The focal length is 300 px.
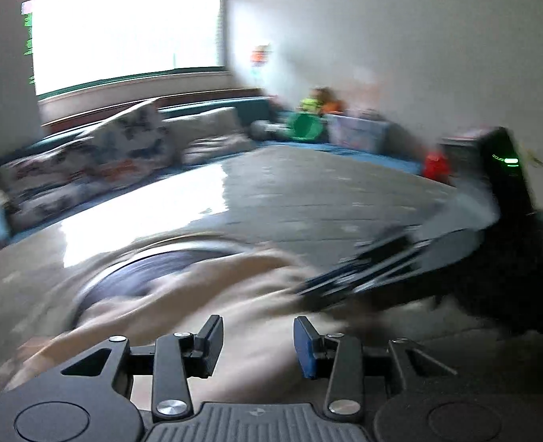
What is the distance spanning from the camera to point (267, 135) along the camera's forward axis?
7.612 ft

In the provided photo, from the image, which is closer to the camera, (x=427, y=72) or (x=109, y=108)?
(x=427, y=72)

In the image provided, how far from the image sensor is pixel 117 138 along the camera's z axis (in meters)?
1.565

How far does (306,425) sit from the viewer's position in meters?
0.048

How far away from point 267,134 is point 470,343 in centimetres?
226.4

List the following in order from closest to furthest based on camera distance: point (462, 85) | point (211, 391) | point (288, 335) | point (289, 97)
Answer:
1. point (211, 391)
2. point (288, 335)
3. point (462, 85)
4. point (289, 97)

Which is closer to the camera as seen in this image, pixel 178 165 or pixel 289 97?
pixel 178 165

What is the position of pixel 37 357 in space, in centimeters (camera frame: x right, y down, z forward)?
(-18.0, 9.9, 15.5)

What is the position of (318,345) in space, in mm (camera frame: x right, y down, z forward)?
(19, 48, 107)

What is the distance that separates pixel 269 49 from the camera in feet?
8.321

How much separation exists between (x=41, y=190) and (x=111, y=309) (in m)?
1.506

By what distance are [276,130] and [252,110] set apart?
1.127ft

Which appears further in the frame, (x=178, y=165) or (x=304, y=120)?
(x=304, y=120)

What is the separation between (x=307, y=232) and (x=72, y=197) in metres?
1.406

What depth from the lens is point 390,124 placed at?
2061 mm

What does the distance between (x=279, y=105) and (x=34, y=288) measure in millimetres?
2714

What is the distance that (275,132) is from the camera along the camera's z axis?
90.25 inches

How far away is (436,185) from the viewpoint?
0.580 m

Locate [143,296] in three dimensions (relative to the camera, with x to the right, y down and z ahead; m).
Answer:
(-0.128, 0.073, 0.268)

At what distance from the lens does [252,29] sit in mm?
2572

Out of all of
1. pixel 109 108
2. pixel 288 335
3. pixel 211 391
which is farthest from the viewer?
pixel 109 108

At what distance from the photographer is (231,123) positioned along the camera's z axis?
2.163 m

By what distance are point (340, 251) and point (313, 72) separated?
2427 millimetres
